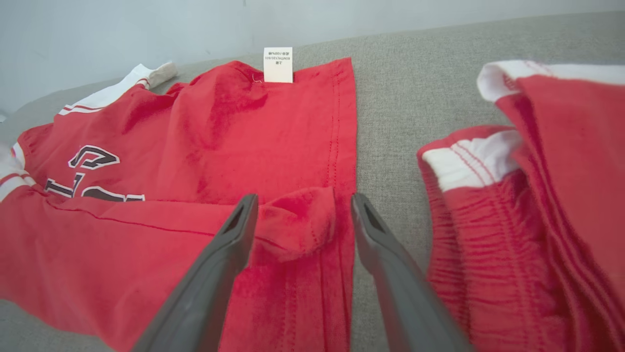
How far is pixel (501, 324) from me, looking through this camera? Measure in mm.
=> Roughly 66 mm
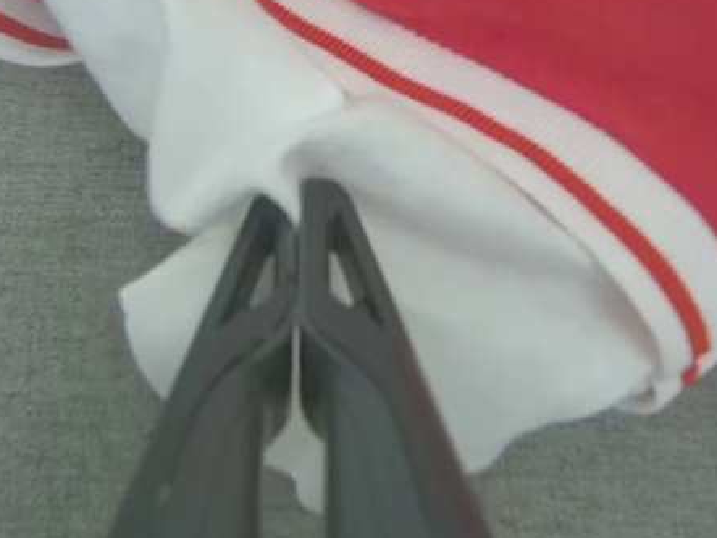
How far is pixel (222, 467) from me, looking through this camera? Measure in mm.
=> Roughly 67 mm
